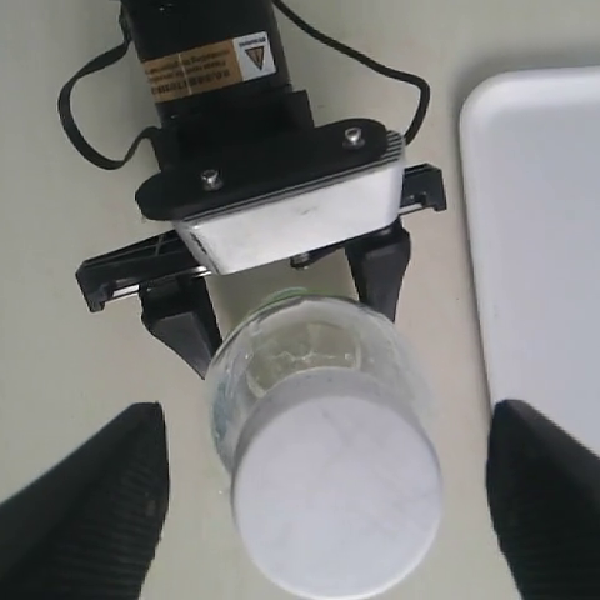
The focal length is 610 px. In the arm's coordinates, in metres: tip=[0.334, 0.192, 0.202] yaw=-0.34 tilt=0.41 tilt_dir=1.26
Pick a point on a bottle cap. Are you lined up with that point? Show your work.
Bottle cap: at (338, 501)
Spot straight below the gripper: (331, 449)
Error right in the image ≈ 0.001 m
Error up in the image ≈ -0.007 m
Image right, in the arm's axes = (cos(yaw), sin(yaw)) = (cos(-0.34), sin(-0.34)) = (0.943, -0.333)
Image up, in the arm's axes = (-sin(yaw), cos(yaw)) = (0.333, 0.943)
Move = error right × image right + error up × image up = 0.001 × (0.943, -0.333) + (-0.007) × (0.333, 0.943) = (-0.001, -0.007) m
Target = tip + move = (0.334, 0.192) + (-0.001, -0.007) = (0.333, 0.185) m
Distance to move = √((-0.001)² + (-0.007)²) = 0.007 m
Lined up (within 0.02 m)? 0.007 < 0.02, so yes
